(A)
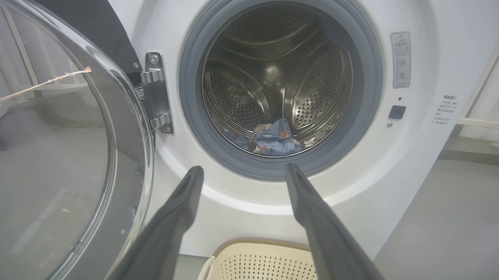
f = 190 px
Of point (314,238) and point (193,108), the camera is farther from point (193,108).
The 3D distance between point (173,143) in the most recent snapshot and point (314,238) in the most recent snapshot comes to 38.0cm.
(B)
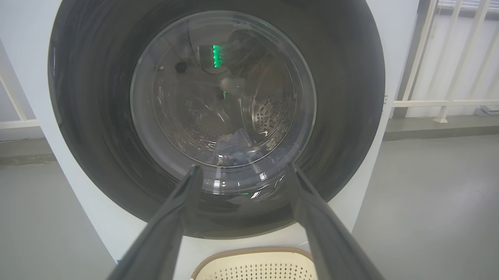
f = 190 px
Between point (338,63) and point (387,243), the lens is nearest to point (338,63).
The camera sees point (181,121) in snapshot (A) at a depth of 37.9cm.
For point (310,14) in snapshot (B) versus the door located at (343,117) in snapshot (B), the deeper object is the door located at (343,117) in snapshot (B).
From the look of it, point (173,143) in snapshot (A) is 40.1cm from the camera.
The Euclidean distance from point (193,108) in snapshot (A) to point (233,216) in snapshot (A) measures 27.7cm.
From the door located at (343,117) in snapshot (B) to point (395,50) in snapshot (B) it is 12.4cm.
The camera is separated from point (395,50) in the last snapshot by 27.9cm.
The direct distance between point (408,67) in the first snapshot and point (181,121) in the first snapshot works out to 39.3cm.
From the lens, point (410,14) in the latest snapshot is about 25.8cm away.
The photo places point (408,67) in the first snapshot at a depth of 27.4cm.
